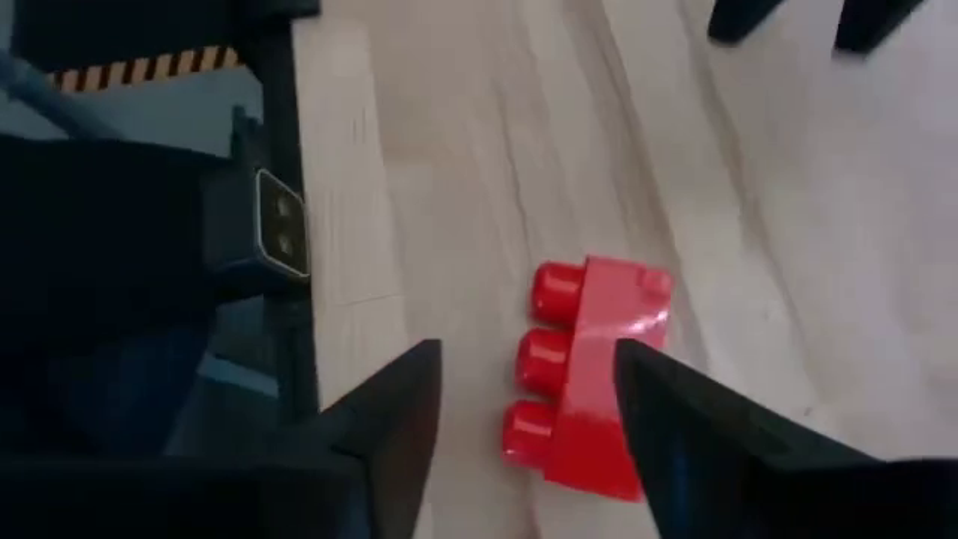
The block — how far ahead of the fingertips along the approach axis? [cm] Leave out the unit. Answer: 7.7
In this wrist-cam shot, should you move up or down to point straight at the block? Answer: down
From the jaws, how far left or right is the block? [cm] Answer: right 3.5
